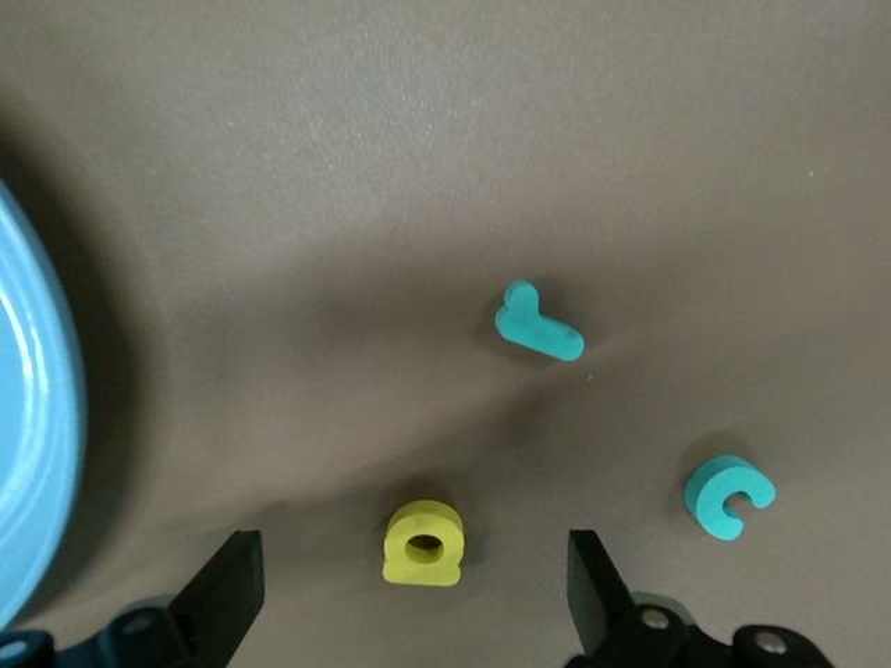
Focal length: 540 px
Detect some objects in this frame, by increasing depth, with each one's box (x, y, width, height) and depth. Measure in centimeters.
- blue plate: [0, 184, 86, 445]; 14.0 cm
- yellow letter: [383, 500, 82, 86]; 17.0 cm

